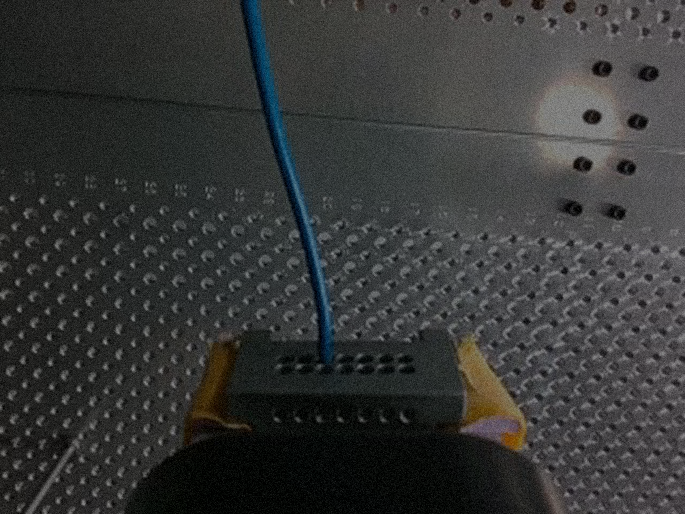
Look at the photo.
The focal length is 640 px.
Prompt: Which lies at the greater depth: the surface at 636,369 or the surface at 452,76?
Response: the surface at 636,369

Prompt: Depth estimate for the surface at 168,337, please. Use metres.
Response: 0.465 metres

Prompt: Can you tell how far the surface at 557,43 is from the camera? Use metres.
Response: 0.414 metres

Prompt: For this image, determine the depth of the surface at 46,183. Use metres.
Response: 0.432 metres

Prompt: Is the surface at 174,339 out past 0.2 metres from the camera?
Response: yes

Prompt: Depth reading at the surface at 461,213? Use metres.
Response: 0.444 metres

